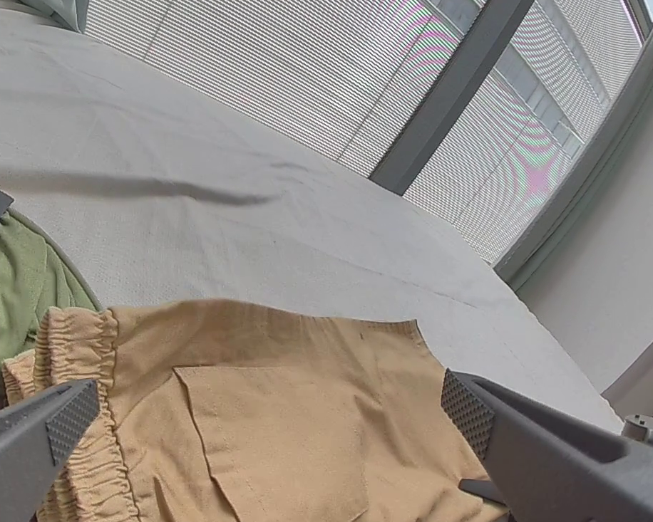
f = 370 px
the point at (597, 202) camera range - 1.77 meters
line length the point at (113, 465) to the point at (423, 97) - 1.54 meters
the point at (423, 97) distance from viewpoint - 1.39 meters
